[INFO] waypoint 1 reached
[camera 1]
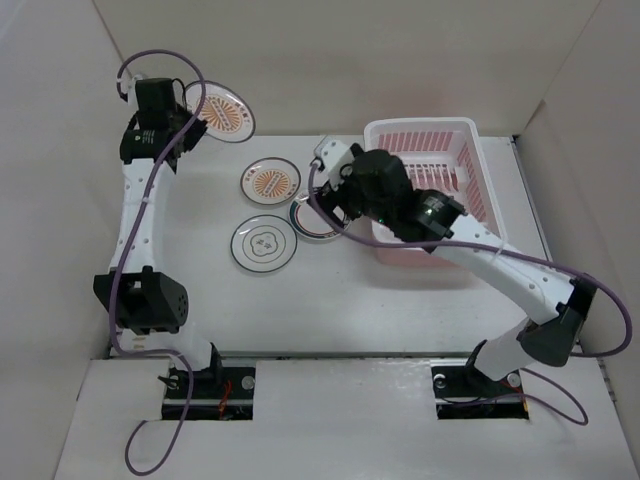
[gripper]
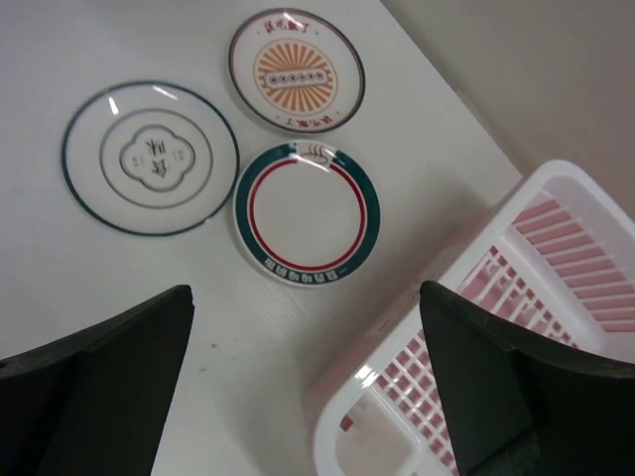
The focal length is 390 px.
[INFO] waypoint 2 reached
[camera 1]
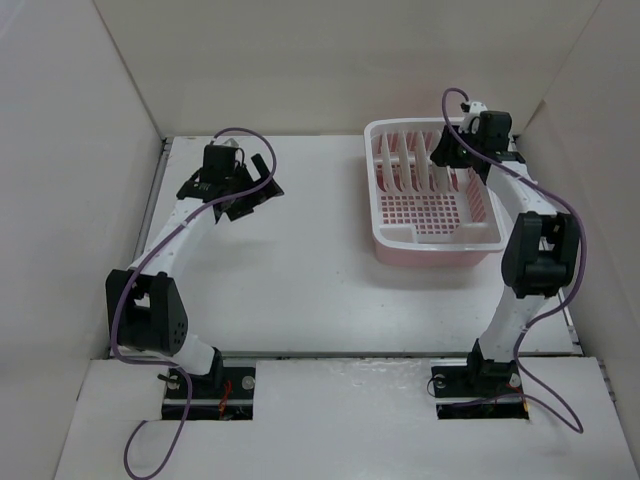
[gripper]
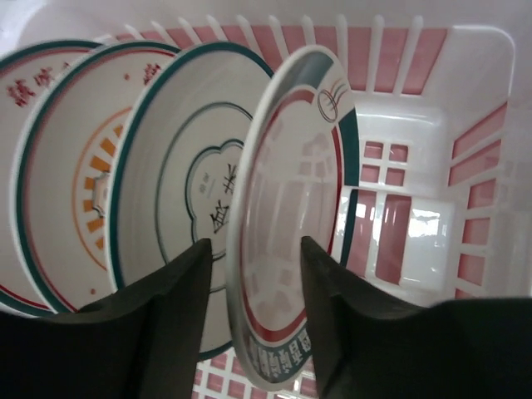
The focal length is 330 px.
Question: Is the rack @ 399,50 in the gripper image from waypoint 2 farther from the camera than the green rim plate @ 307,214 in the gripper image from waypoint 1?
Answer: no

